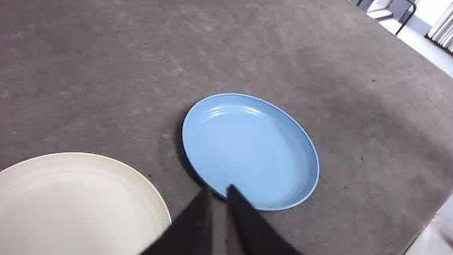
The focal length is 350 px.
- Of the blue plate at x=242, y=142 and the white plate at x=57, y=221, which is nearer to your fingertips? Reply in plain English.
- Considering the blue plate at x=242, y=142 and the white plate at x=57, y=221, the one nearest the gripper tips turns out to be the white plate.
